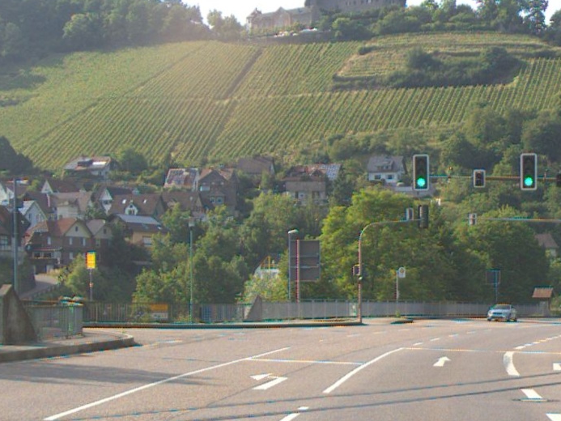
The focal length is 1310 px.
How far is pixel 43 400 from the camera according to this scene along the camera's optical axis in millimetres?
20644

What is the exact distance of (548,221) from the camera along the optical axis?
73.4 m

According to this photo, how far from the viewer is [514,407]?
792 inches

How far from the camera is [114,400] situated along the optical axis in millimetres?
20578

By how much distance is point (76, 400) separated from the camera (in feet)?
67.3

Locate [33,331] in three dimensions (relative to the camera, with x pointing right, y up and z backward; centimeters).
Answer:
(-648, -308, -3545)

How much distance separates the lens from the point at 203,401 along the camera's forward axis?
2078 centimetres

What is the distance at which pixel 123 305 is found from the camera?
6120 centimetres

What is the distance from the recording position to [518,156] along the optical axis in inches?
1922

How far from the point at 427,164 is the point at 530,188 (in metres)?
4.04

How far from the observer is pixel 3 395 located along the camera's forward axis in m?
21.3

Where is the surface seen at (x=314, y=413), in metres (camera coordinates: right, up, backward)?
(0.48, -2.77, -18.74)

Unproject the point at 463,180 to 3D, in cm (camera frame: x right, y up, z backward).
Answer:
(698, 113, -4971)
